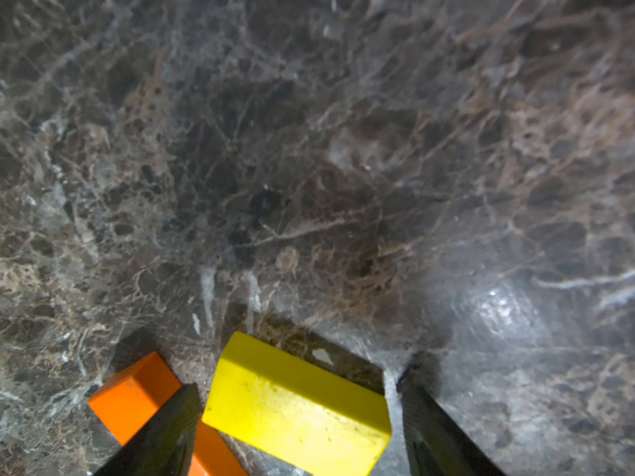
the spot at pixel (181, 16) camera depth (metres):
0.07
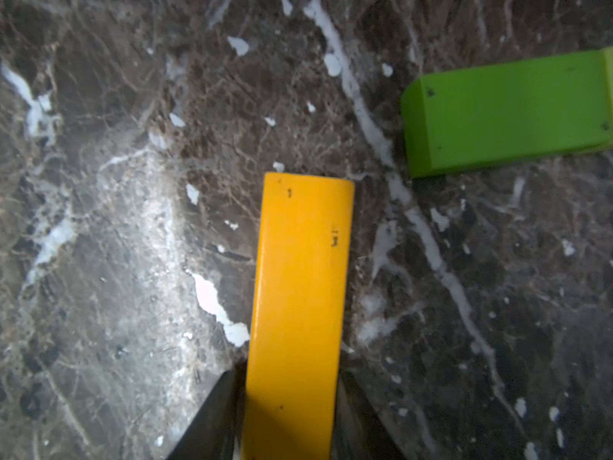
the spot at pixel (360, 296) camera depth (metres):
0.10
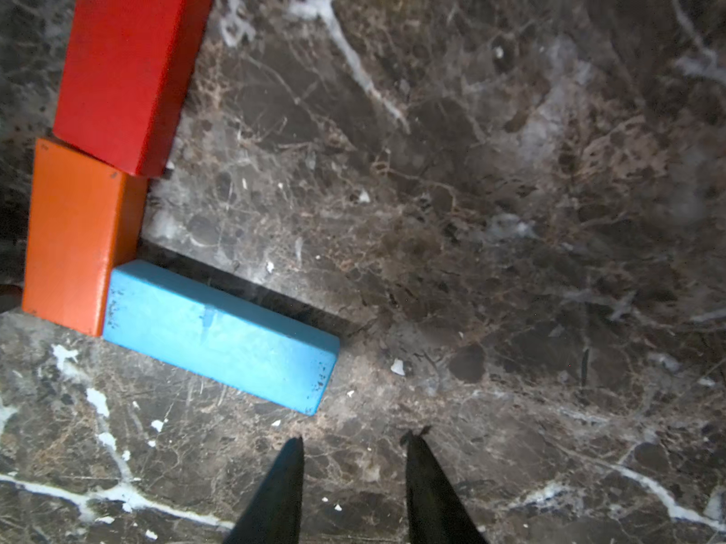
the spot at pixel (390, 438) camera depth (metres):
0.14
